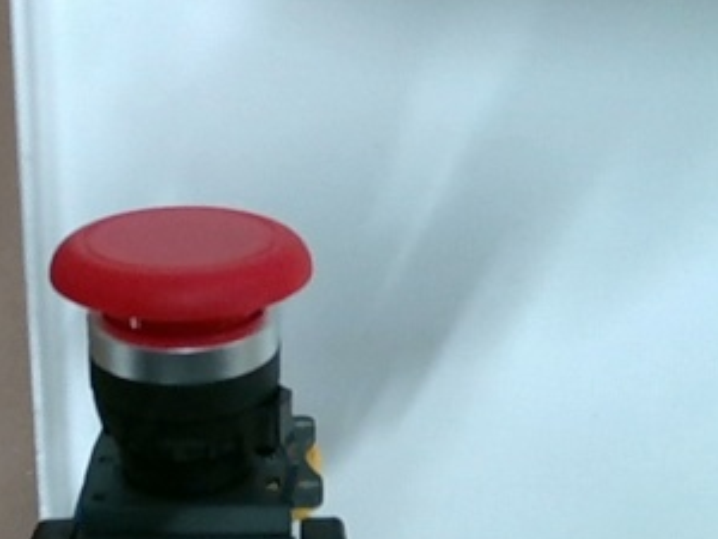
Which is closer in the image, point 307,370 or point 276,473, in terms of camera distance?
point 276,473

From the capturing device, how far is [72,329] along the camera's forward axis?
323mm

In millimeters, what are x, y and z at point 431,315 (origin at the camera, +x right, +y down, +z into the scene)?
(23, 15, 316)

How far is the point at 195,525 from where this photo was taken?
142mm

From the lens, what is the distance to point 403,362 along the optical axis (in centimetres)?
32.0

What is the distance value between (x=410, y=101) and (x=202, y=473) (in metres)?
0.18

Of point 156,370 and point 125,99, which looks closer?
point 156,370

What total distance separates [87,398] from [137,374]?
0.21m

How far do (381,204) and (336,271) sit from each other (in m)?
0.03

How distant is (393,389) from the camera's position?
0.32m

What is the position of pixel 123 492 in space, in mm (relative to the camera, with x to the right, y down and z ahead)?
(-37, 35, 145)

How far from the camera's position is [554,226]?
30.9 cm

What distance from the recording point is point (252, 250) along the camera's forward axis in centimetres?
14.4

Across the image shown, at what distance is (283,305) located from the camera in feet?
1.03

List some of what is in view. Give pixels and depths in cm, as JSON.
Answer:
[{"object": "red button", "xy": [185, 279], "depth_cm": 13.4}]

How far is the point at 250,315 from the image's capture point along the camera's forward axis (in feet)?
0.47

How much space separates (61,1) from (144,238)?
17.1 centimetres
